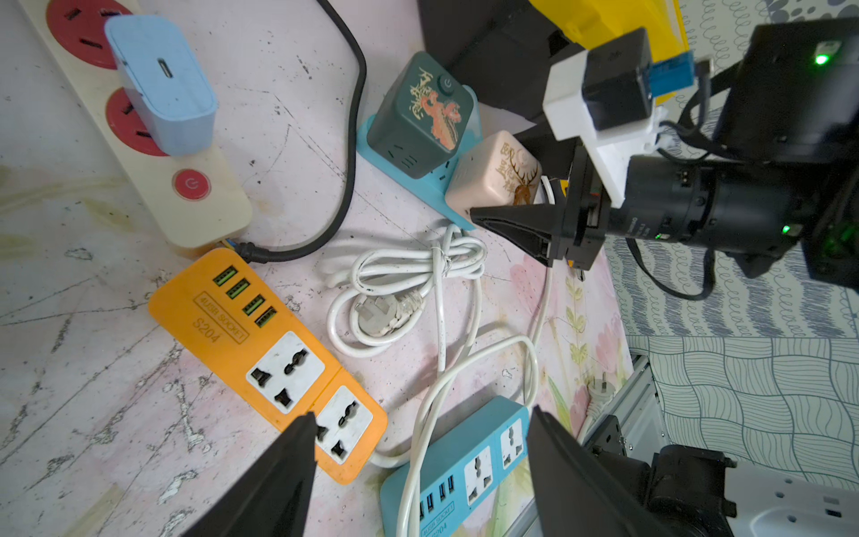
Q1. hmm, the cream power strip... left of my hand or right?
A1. Left

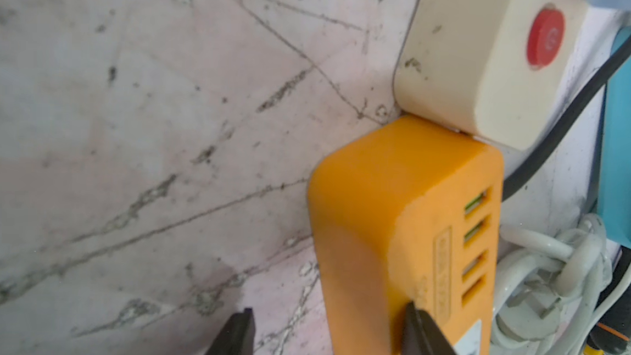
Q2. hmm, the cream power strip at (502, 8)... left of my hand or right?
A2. Right

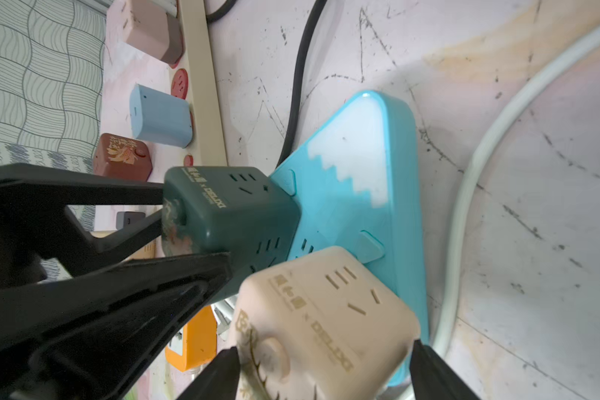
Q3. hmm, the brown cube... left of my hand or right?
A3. Left

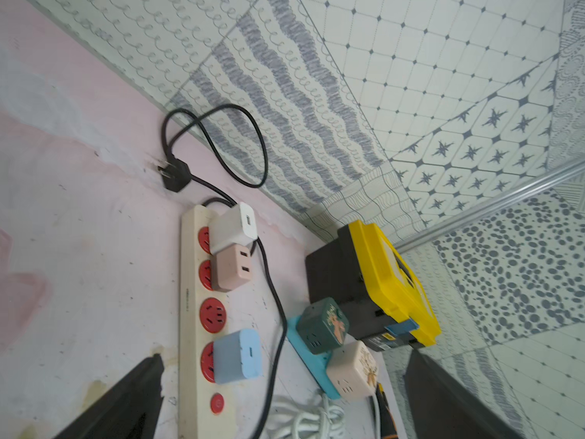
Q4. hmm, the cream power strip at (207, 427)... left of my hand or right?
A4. Left

